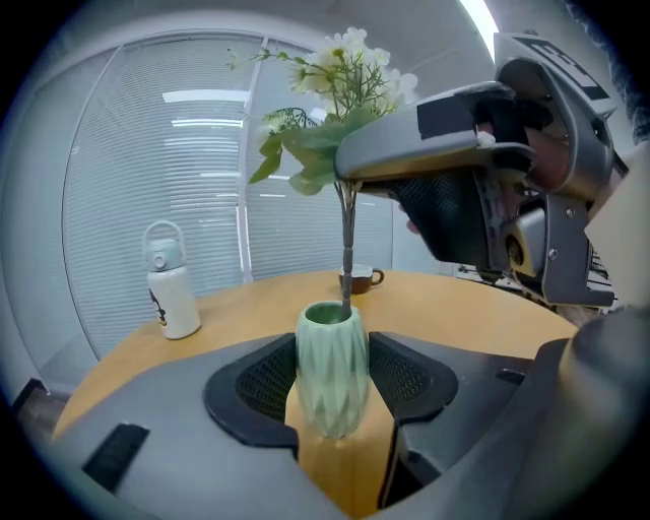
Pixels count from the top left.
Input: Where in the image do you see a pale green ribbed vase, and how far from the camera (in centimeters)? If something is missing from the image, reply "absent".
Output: 330,355, 7.3 cm
